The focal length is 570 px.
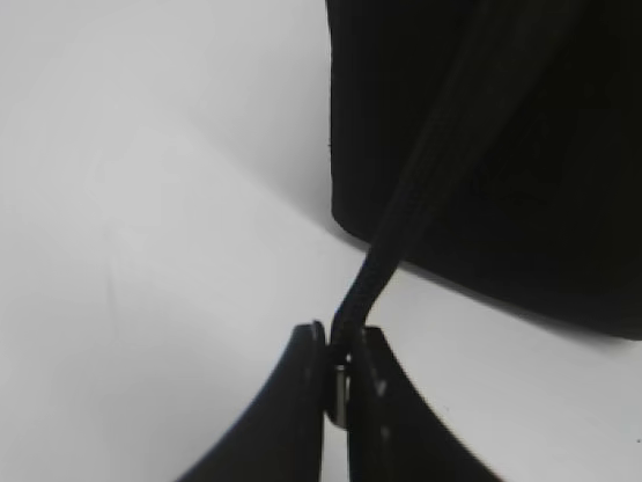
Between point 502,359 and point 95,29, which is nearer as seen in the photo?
point 502,359

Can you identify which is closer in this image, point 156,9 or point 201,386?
point 201,386

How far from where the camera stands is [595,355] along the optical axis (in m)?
0.219

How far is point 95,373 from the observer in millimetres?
240

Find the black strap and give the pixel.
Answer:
(417,192)

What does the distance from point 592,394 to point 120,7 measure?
30.2cm

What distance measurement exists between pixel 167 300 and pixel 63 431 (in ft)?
0.211

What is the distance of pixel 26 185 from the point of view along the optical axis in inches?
11.03

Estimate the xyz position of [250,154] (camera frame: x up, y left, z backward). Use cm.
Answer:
(4.1, 3.4, -27.2)

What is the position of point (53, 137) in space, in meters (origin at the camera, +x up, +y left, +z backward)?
(0.052, 0.134, -0.288)

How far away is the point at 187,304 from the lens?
244 millimetres

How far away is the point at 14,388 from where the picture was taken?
0.244m

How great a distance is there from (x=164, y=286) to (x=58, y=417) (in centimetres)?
6.6

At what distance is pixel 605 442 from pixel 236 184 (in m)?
0.181

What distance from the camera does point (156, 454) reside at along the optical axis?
8.83 inches

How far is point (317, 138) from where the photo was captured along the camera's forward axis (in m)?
0.269

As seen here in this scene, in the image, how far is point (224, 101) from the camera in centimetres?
28.6
